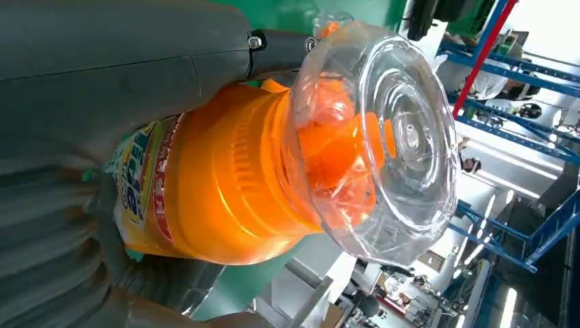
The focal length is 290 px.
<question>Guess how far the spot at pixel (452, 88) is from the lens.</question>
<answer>About 2.61m.</answer>
